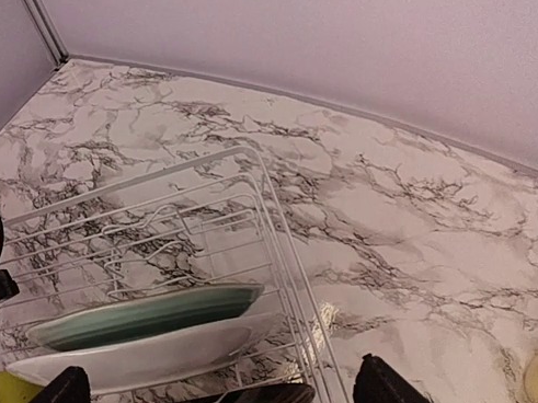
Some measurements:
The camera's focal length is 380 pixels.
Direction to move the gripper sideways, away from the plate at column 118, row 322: right.
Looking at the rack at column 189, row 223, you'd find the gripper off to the right in this shot.
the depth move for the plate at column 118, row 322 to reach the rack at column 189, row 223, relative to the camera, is farther
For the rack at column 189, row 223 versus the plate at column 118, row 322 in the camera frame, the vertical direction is up.
